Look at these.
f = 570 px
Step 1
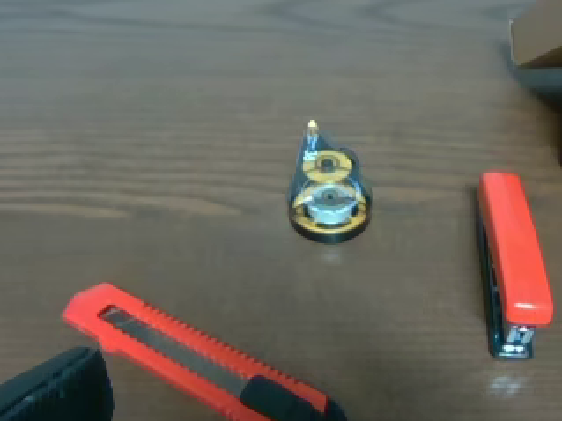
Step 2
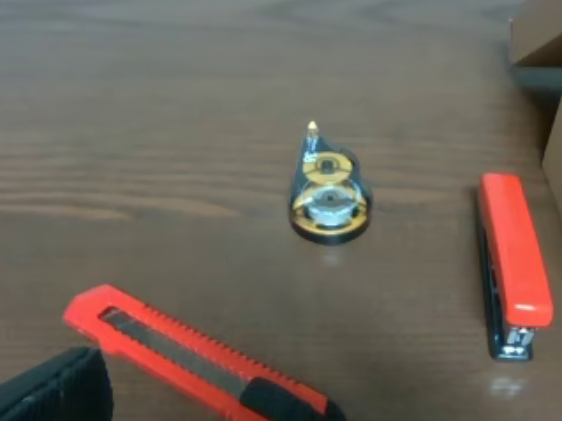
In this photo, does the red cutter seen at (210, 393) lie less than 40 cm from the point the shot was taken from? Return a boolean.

true

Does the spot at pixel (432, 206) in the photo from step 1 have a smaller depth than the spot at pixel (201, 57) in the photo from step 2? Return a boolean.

true

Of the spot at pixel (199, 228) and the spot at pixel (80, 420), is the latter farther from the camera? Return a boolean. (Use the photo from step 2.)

false

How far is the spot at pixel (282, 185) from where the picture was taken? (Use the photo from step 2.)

~34 cm

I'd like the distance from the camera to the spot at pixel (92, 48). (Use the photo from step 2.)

~47 cm

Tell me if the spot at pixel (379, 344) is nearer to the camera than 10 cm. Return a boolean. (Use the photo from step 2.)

false

